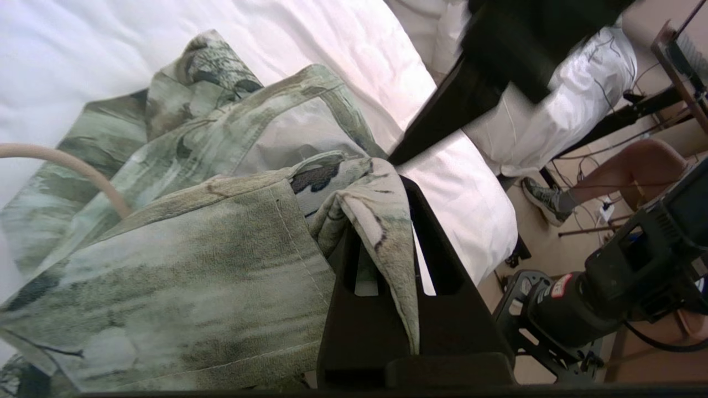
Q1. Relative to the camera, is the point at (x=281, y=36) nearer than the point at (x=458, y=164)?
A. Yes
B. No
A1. A

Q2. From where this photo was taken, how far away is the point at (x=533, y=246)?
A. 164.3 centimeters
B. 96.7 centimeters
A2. A

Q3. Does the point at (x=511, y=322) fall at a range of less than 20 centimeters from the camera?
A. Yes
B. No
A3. B

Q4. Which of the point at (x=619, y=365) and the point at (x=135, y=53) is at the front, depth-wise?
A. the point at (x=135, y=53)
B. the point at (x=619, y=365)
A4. A

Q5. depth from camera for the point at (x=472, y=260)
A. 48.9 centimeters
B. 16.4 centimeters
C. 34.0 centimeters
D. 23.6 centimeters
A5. A

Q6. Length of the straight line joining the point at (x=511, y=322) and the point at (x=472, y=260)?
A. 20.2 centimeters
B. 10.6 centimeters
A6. B

